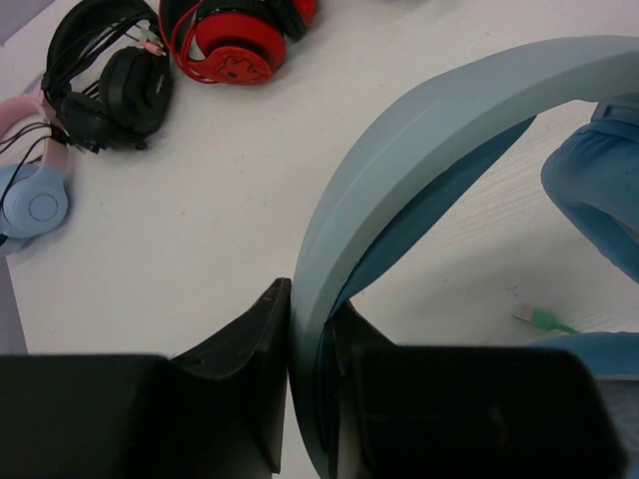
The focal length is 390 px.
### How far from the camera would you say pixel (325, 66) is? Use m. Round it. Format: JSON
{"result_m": 0.40}

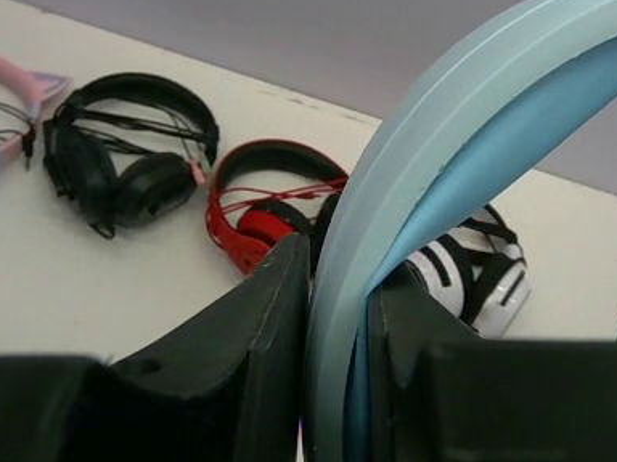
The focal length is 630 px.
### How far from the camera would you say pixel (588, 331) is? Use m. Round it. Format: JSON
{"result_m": 0.72}

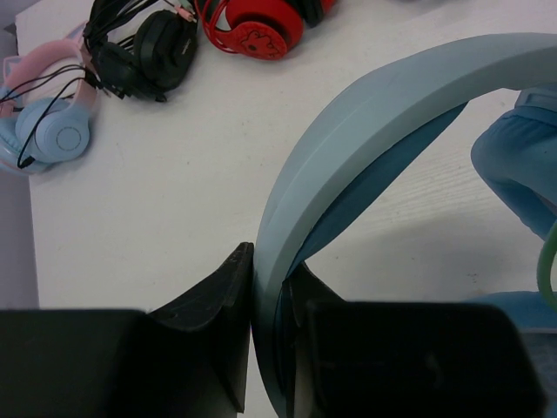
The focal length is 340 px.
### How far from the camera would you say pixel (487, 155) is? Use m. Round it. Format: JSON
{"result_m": 0.14}

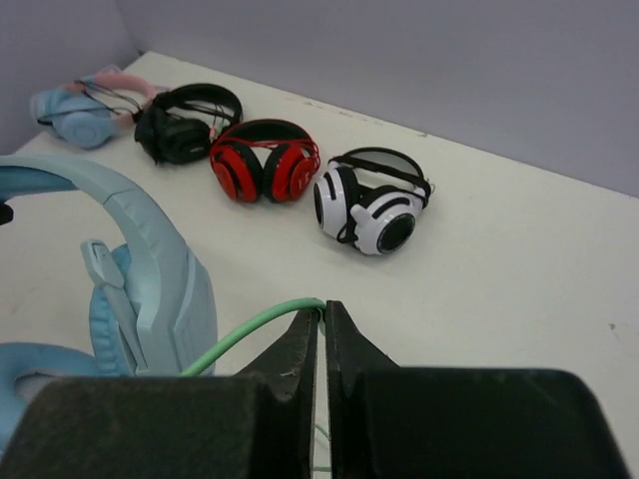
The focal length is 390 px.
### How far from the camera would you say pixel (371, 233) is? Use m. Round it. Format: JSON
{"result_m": 0.50}

